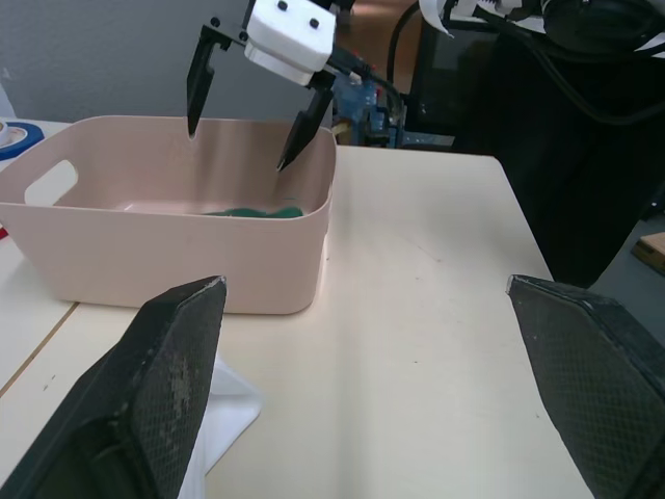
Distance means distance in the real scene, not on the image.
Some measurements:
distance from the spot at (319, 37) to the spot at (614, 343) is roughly 20 cm
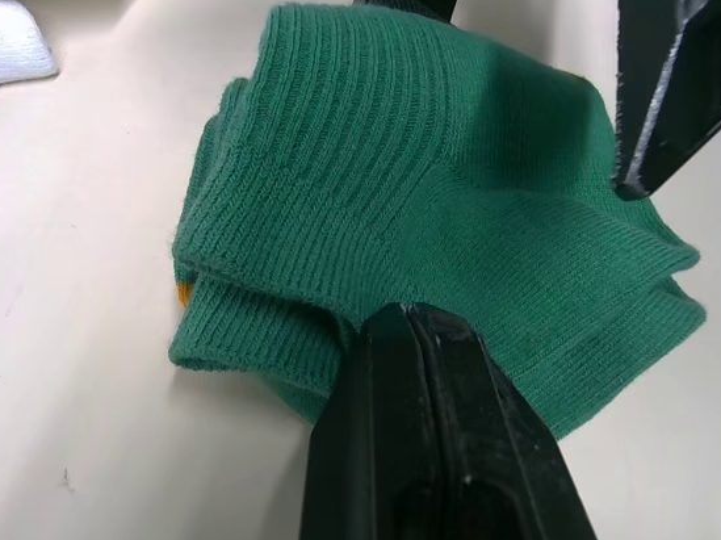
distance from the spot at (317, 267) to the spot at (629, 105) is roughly 5 cm
